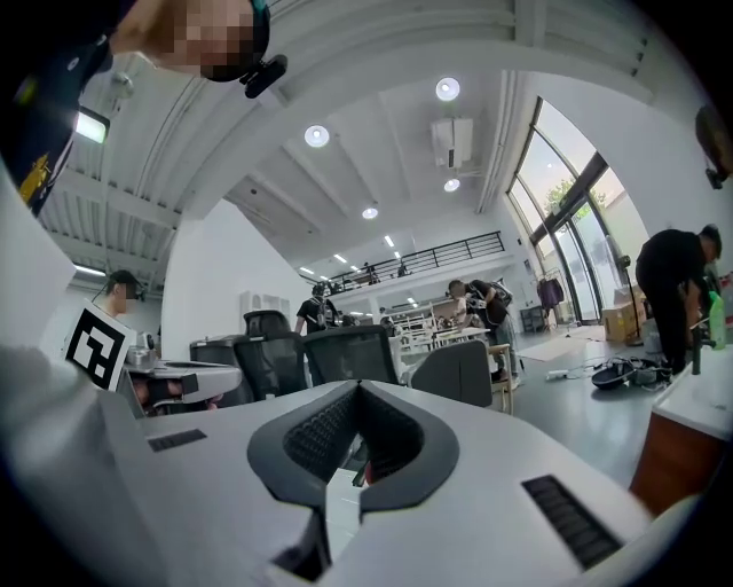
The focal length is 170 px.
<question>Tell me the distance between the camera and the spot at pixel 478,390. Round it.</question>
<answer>About 28 in.</answer>
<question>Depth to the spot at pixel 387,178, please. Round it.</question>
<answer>About 171 in.</answer>
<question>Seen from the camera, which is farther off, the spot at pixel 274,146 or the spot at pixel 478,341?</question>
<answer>The spot at pixel 274,146.</answer>
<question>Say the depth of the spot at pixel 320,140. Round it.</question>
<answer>About 103 in.</answer>
